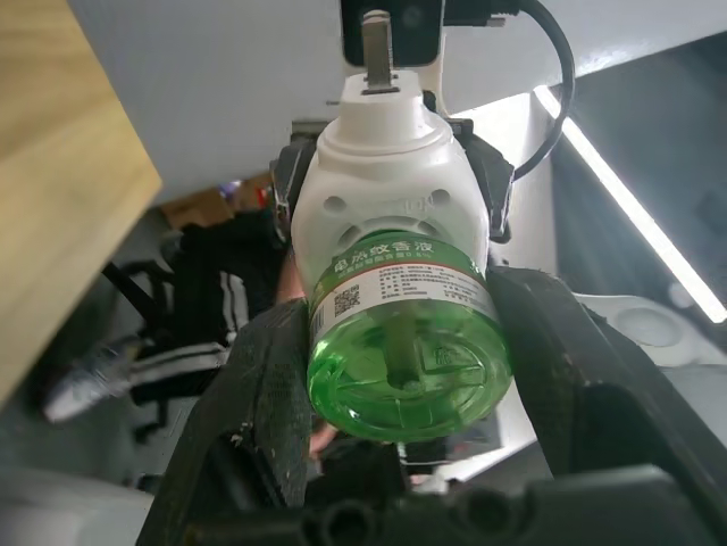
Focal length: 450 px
object width the green liquid bottle - 1.4 inches
